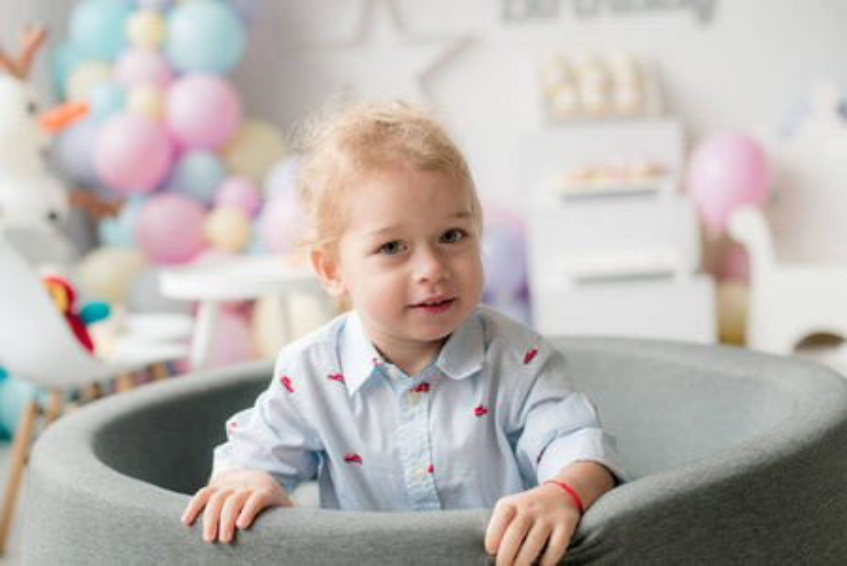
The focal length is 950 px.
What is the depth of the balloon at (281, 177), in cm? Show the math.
Opposite edges: (298, 157), (265, 198)
Real size ≈ 19.6 cm
Size in pixels = sqrt((298 - 265)^2 + (198 - 157)^2) = 53 px
Distance from the camera = focal length * real size / size in pixels = 950 * 19.6 / 53 = 351.3 cm
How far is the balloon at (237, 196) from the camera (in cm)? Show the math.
Opposite edges: (215, 191), (261, 204)
Real size ≈ 18.3 cm
Size in pixels = sqrt((261 - 215)^2 + (204 - 191)^2) = 48 px
Distance from the camera = focal length * real size / size in pixels = 950 * 18.3 / 48 = 362.2 cm
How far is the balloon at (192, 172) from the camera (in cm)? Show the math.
Opposite edges: (210, 151), (188, 195)
Real size ≈ 18.8 cm
Size in pixels = sqrt((210 - 188)^2 + (195 - 151)^2) = 49 px
Distance from the camera = focal length * real size / size in pixels = 950 * 18.8 / 49 = 364.5 cm
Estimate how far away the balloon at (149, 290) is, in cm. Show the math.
Opposite edges: (126, 302), (194, 302)
Real size ≈ 24.4 cm
Size in pixels = 194 - 126 = 68 px
Distance from the camera = focal length * real size / size in pixels = 950 * 24.4 / 68 = 340.9 cm
